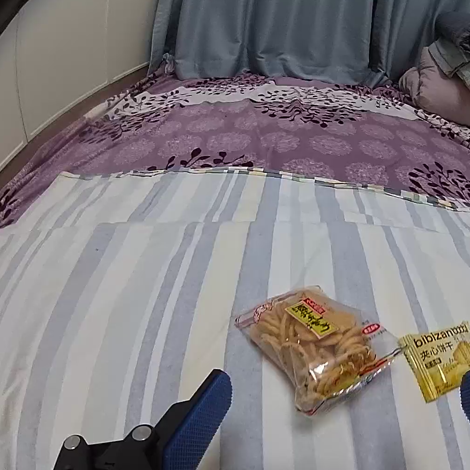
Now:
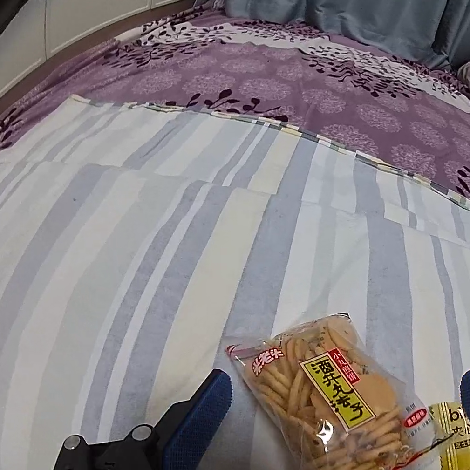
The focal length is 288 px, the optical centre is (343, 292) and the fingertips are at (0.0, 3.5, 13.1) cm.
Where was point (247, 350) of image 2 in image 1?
[249, 319]
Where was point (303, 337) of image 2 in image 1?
[287, 302]
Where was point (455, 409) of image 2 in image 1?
[418, 338]
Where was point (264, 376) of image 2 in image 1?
[262, 325]
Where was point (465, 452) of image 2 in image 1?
[435, 370]
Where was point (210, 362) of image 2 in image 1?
[224, 336]
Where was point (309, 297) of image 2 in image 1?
[290, 283]
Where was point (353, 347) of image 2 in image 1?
[322, 299]
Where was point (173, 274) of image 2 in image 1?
[188, 285]
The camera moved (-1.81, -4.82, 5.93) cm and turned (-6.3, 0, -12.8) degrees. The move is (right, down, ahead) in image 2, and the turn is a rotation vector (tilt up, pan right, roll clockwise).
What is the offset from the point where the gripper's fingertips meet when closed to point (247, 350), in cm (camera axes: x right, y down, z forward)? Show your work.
Match in image 1: (249, 319)
Lens distortion: small
Without the rotation = (249, 319) rotated by (6.3, 0, 12.8) degrees = (249, 266)
Disparity in y = 266 − 350 = -84 px
Pixels from centre = 266 − 292 = -26 px
Depth = (focal length × move down − pixels from centre × move ahead) / disparity = (288 × (-4.82) − (-26) × 5.93) / (-84) = (-1388.16 − (-154.18)) / (-84) = -1233.98 / (-84) = 14.7 cm
Right of the camera ≈ -5.2 cm
Down from the camera ≈ 3.2 cm
Offset = (right, down, depth) − fingertips = (-5.2, 3.2, 14.7) − (0.0, 3.5, 13.1) = (-5.2, -0.3, 1.6) cm
Between the fingers? no
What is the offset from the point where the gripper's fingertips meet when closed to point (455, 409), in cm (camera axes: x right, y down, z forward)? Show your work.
Match in image 1: (418, 338)
Lens distortion: too large to triangulate
Depth by eye ≈ 15.8 cm
Right of the camera ≈ 6.9 cm
Down from the camera ≈ 7.2 cm
Offset = (right, down, depth) − fingertips = (6.9, 7.2, 15.8) − (0.0, 3.5, 13.1) = (6.9, 3.7, 2.7) cm
Between the fingers? no
